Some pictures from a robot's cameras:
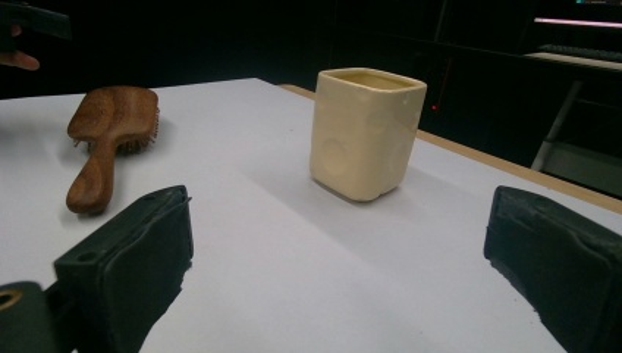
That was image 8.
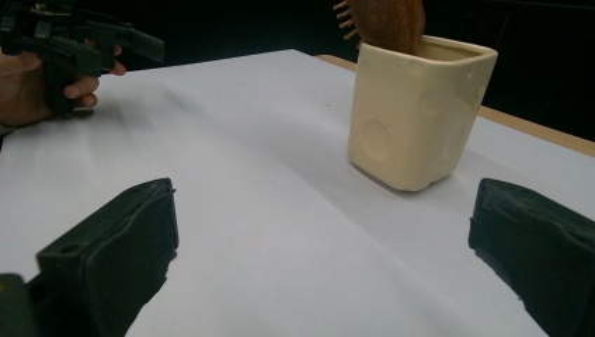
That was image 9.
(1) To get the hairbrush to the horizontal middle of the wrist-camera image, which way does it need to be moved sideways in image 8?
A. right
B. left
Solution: A
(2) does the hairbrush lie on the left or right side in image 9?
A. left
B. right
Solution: B
